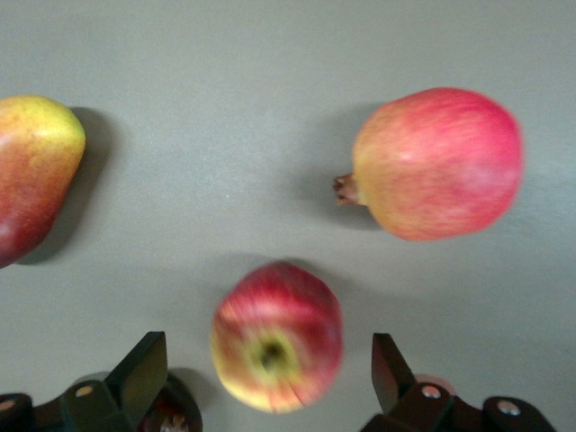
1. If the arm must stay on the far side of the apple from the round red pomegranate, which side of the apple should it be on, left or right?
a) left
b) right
a
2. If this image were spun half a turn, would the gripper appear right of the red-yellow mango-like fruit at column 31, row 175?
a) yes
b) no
b
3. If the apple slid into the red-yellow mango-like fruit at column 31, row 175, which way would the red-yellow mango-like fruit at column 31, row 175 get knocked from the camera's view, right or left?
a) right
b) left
b
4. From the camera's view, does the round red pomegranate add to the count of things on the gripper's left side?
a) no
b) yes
a
